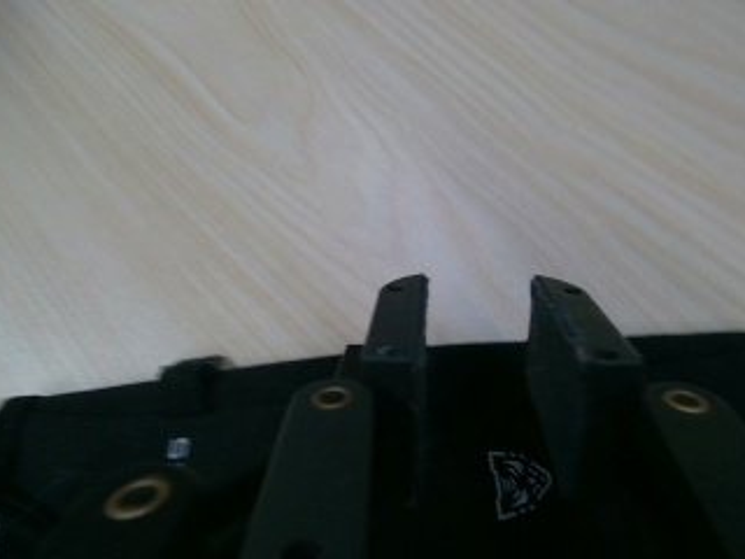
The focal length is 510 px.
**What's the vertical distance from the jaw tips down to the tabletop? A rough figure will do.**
The drop is 3 centimeters.

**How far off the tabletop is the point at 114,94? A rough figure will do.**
Its height is 0 centimeters.

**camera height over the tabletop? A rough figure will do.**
It's 13 centimeters up.

